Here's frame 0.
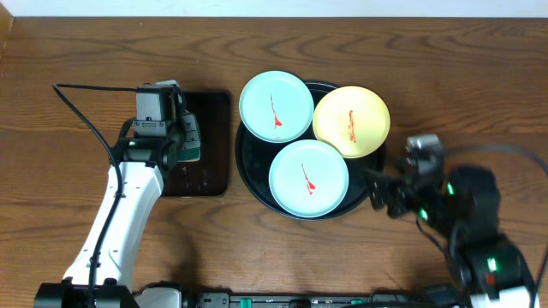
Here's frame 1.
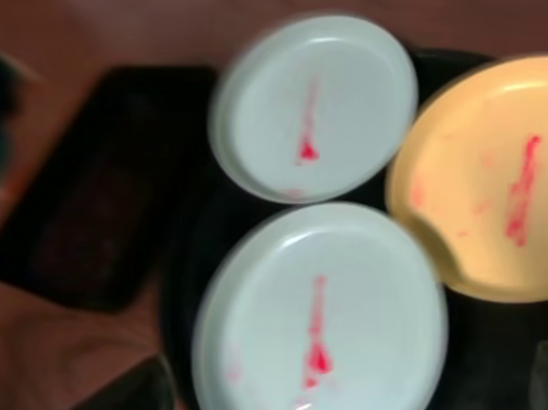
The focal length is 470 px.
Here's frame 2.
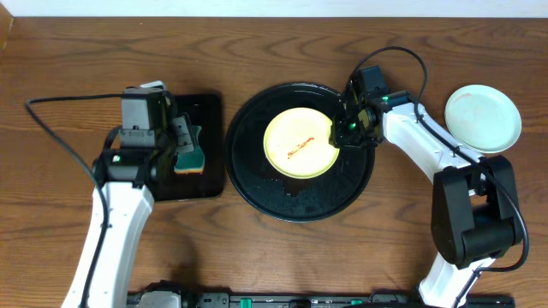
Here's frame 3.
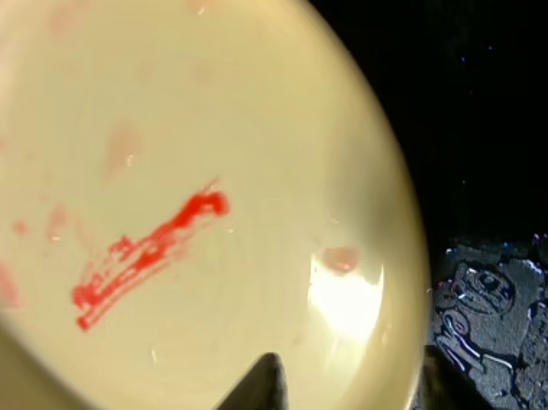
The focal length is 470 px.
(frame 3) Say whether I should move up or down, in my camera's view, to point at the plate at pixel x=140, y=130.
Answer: up
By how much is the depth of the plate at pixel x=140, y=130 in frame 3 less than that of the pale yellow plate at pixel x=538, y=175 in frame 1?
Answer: 18.8 centimeters
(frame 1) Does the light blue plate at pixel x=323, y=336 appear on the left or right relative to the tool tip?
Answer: left
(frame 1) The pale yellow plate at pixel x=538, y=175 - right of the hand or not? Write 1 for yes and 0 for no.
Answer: 1
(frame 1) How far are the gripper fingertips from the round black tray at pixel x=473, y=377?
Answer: 22.6 centimeters
